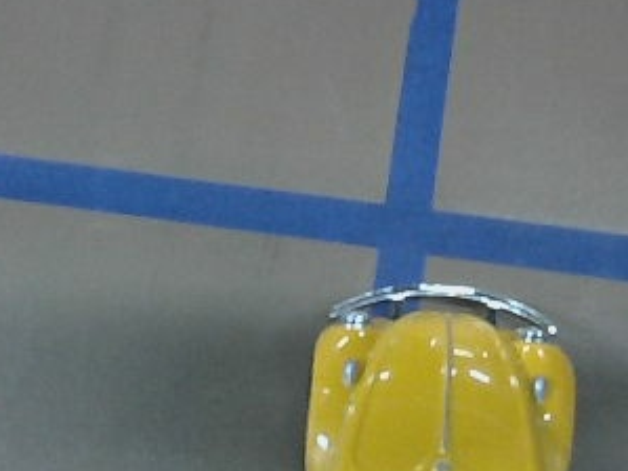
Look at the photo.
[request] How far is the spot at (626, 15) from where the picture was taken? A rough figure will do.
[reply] About 22cm.
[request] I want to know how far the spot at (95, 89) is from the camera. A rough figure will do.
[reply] I'd estimate 22cm.
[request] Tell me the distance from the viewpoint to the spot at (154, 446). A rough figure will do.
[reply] About 20cm from the camera.
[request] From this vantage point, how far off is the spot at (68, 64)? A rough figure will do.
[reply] That's 23cm.
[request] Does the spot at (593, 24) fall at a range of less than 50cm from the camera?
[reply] yes
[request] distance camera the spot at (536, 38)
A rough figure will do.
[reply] Approximately 22cm.
